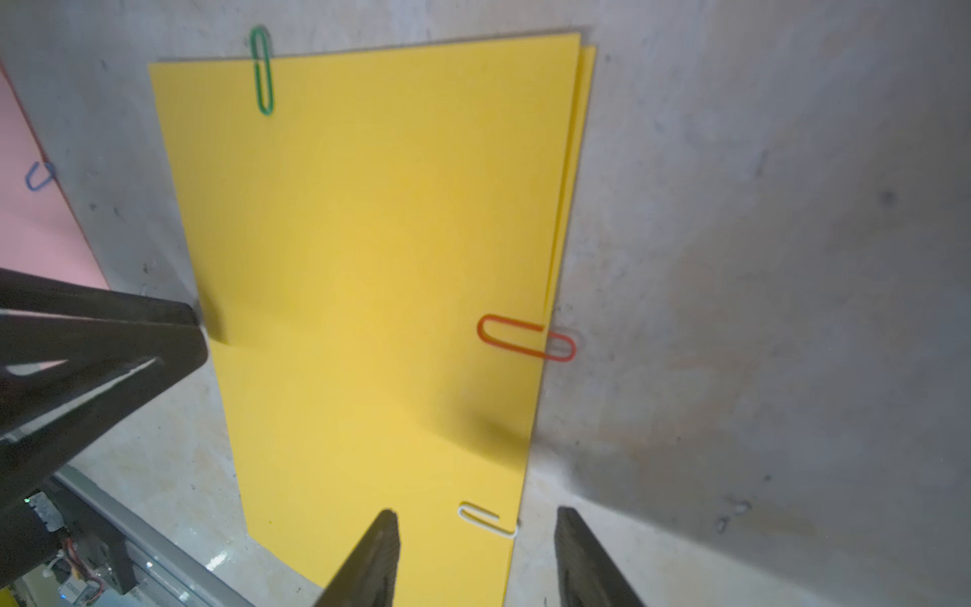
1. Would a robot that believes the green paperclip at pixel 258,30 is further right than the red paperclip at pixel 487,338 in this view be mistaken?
yes
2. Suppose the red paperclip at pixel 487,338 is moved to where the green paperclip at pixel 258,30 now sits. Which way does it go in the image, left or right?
left
